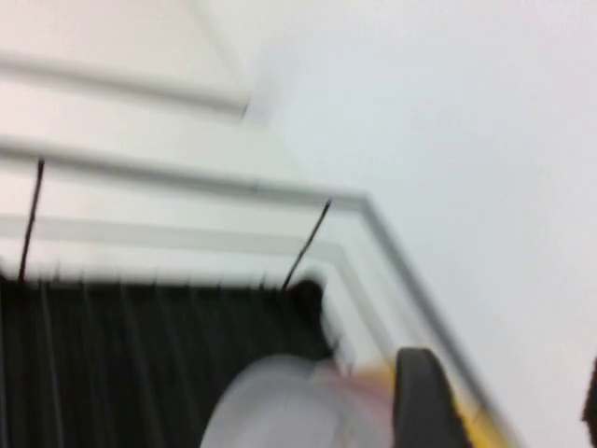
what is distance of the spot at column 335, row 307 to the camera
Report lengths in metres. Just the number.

0.564

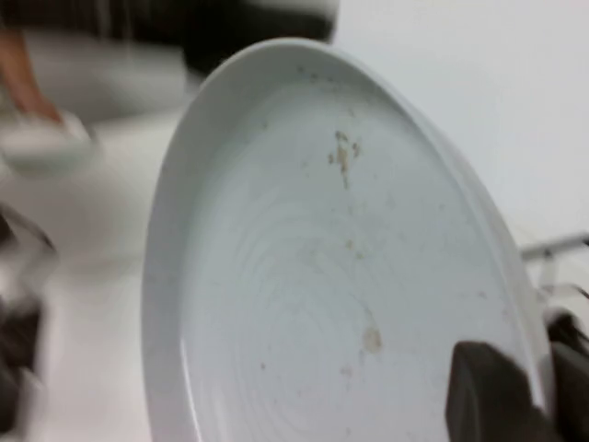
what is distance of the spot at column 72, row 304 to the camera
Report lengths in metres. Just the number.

0.646

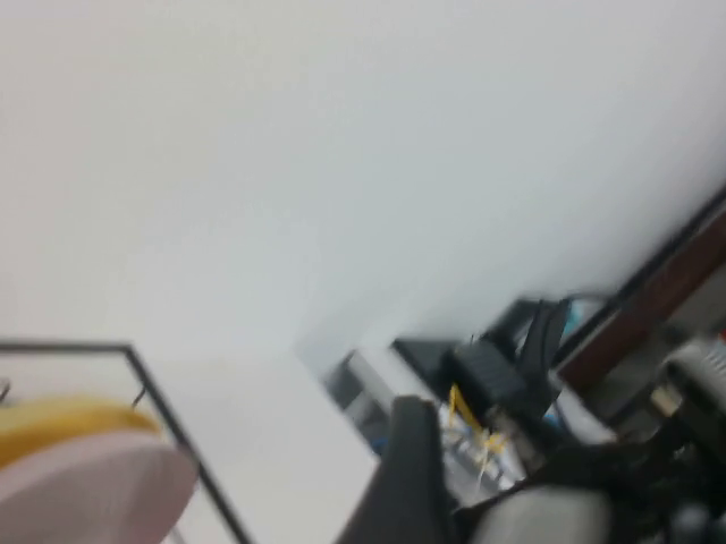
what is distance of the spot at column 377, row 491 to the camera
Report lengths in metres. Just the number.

0.081

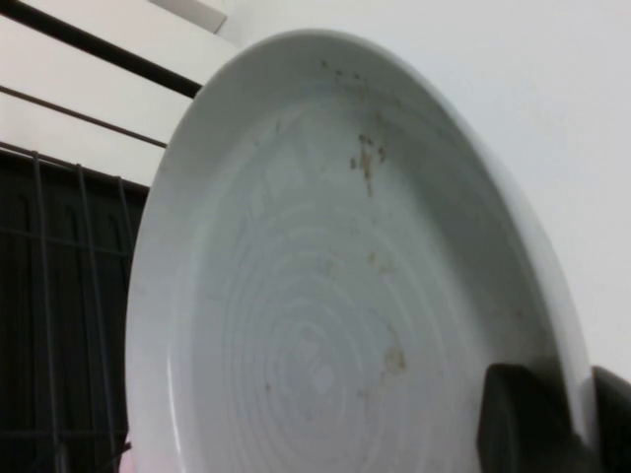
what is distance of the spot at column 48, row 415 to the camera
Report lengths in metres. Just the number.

0.311

